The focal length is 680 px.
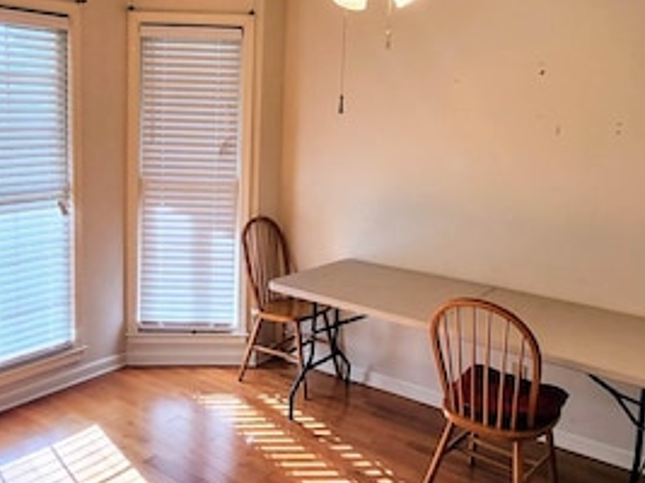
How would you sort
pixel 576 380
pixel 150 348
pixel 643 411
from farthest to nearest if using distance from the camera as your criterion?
pixel 150 348
pixel 576 380
pixel 643 411

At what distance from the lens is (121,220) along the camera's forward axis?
12.9 ft

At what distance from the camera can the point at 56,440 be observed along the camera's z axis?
321 cm

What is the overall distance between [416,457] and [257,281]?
138cm

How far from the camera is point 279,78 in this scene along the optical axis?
402cm

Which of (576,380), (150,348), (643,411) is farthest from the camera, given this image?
(150,348)

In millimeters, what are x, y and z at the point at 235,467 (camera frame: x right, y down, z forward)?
(-398, 1000, 3081)

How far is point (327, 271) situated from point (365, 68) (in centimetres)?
115

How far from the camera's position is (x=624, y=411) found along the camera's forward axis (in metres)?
3.11

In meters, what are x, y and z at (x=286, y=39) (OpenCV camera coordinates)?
(-0.23, -1.22, 4.02)

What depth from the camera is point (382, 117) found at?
3779 mm

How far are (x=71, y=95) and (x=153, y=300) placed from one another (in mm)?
1319

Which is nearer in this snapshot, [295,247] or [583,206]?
[583,206]

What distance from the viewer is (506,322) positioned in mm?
2791

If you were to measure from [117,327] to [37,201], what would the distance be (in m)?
0.95

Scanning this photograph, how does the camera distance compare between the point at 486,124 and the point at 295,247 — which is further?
the point at 295,247

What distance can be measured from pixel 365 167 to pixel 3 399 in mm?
2298

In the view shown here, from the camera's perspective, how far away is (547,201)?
10.9 ft

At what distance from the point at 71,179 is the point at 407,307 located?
189 cm

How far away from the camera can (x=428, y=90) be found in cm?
360

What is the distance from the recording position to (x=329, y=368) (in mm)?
4216

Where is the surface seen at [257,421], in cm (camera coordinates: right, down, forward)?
(-34, 91, 352)
